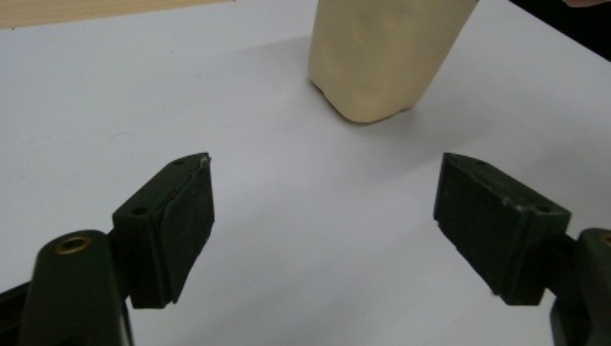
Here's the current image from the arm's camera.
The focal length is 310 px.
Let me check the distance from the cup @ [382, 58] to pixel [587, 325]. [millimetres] 172 mm
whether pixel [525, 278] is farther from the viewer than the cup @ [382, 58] no
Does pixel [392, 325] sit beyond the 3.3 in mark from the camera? yes
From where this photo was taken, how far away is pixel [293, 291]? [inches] 6.7 in
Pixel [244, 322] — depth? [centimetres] 15.7 cm
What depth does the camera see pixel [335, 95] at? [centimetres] 24.6 cm
